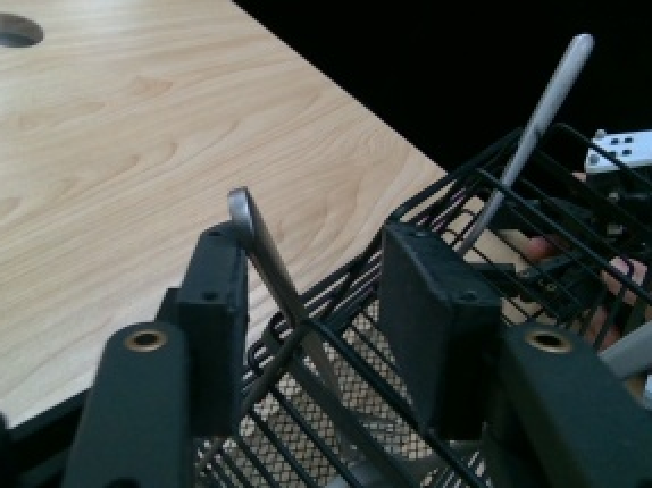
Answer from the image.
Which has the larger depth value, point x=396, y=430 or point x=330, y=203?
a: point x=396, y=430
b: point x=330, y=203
b: point x=330, y=203

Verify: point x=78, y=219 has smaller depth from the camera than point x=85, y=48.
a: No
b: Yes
b: Yes

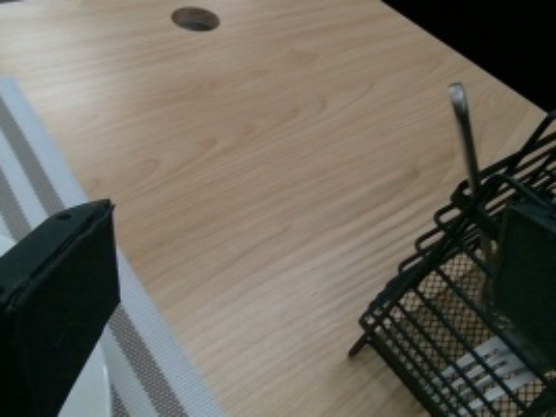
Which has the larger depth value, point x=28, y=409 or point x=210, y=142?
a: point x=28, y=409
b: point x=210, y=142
b: point x=210, y=142

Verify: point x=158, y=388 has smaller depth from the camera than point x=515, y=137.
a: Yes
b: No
a: Yes

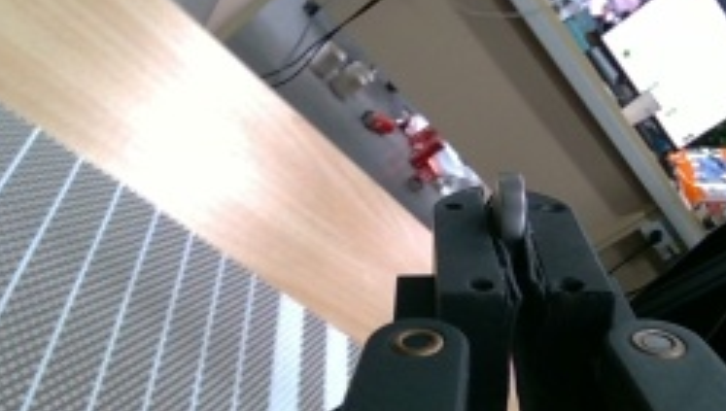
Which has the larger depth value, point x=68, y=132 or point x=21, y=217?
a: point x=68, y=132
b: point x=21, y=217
a: point x=68, y=132

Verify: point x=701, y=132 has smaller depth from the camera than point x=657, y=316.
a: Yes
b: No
b: No

